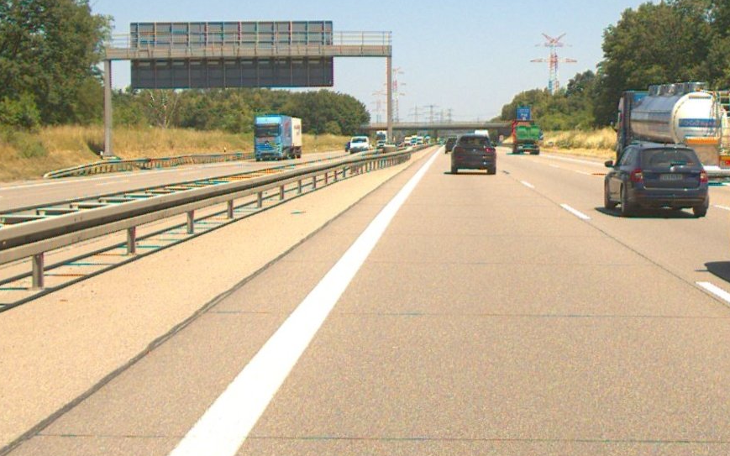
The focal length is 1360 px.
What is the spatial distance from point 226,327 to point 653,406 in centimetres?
439

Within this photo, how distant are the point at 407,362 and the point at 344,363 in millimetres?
433

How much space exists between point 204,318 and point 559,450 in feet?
18.4

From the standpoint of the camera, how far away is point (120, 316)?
11977mm

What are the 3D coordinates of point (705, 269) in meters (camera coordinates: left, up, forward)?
(-4.12, -0.48, 16.25)

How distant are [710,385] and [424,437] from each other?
2311mm

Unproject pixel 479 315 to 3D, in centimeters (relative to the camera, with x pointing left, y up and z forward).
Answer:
(-101, -73, 1198)

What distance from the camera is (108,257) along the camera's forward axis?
17853 millimetres

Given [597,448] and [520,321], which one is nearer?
[597,448]

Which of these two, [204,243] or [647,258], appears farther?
[204,243]

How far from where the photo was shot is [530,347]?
10.2 metres

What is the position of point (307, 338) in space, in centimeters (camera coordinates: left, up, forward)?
(44, -81, 1065)

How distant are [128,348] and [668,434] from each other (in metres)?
4.51

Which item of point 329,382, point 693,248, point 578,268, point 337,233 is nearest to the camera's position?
point 329,382

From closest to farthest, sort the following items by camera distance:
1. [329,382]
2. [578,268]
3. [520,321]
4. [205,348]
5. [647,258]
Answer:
[329,382] < [205,348] < [520,321] < [578,268] < [647,258]

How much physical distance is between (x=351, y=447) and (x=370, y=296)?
6.46 m

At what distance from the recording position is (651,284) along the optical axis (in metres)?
14.6

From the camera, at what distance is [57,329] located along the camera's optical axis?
11203mm

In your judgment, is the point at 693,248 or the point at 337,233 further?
the point at 337,233

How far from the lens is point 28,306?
12.8 m

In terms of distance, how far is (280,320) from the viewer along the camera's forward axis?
38.2ft

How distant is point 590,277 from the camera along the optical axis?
15.2 meters

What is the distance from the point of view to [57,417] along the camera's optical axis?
7645 mm
